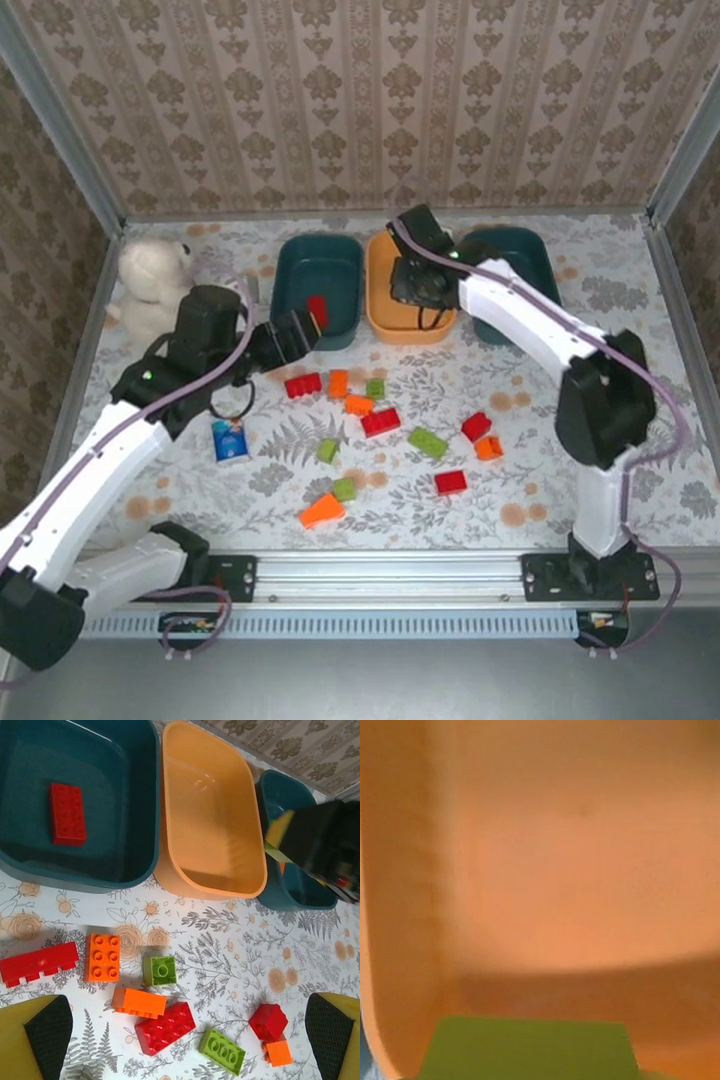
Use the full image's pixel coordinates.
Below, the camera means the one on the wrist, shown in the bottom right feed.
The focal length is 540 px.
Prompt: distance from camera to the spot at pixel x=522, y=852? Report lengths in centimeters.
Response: 24.9 centimeters.

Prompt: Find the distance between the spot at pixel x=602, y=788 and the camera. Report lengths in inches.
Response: 9.6 inches.

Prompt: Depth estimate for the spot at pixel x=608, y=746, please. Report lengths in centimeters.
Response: 24.6 centimeters.

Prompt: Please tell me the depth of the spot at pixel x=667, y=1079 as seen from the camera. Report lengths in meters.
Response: 0.085 meters.

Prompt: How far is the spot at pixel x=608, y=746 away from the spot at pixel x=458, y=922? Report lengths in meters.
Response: 0.105 meters.

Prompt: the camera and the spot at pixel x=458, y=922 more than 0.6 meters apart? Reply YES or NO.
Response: NO.

